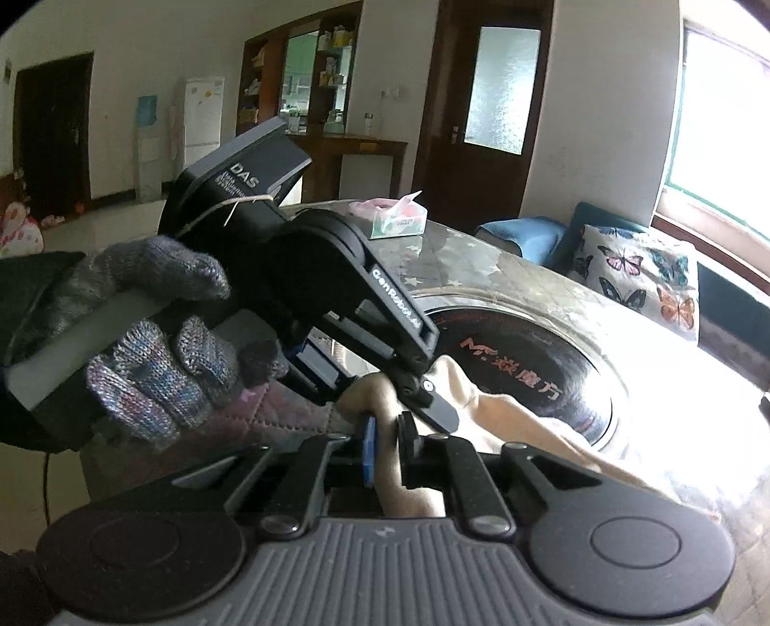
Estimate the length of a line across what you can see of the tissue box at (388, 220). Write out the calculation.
Real size: about 7.1 cm
Edges: (385, 198), (391, 237)
Apparent size = sqrt((391 - 385)^2 + (237 - 198)^2) = 39 px
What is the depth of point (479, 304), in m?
0.45
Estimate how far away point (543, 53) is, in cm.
147.1
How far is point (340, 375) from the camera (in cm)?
23.1
